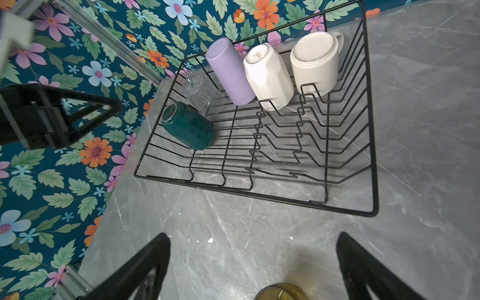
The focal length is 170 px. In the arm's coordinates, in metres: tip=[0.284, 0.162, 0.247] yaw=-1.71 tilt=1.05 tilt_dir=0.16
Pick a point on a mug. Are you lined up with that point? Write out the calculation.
Mug: at (314, 54)
Going straight down, the gripper lands at: (314, 246)
Error right in the picture ≈ 0.065 m
Error up in the picture ≈ 0.268 m
Picture right, in the arm's axes = (cos(yaw), sin(yaw)) = (cos(-1.71), sin(-1.71)) = (-0.139, -0.990)
Picture up, in the arm's axes = (-sin(yaw), cos(yaw)) = (0.990, -0.139)
Move = error right × picture right + error up × picture up = 0.065 × (-0.139, -0.990) + 0.268 × (0.990, -0.139) = (0.256, -0.102) m
New position = tip + move = (0.284, 0.162) + (0.256, -0.102) = (0.540, 0.060) m
Distance to move = √(0.256² + (-0.102)²) = 0.276 m
Lined up (within 0.02 m)? 0.276 ≥ 0.02, so no
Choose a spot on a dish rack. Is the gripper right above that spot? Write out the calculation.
Dish rack: at (295, 155)
Going straight down, the gripper lands at: (314, 246)
Error right in the picture ≈ -0.008 m
Error up in the picture ≈ 0.153 m
Picture right, in the arm's axes = (cos(yaw), sin(yaw)) = (cos(-1.71), sin(-1.71)) = (-0.139, -0.990)
Picture up, in the arm's axes = (-sin(yaw), cos(yaw)) = (0.990, -0.139)
Move = error right × picture right + error up × picture up = -0.008 × (-0.139, -0.990) + 0.153 × (0.990, -0.139) = (0.153, -0.013) m
New position = tip + move = (0.284, 0.162) + (0.153, -0.013) = (0.437, 0.149) m
Distance to move = √(0.153² + (-0.013)²) = 0.154 m
Lined up (within 0.02 m)? 0.154 ≥ 0.02, so no
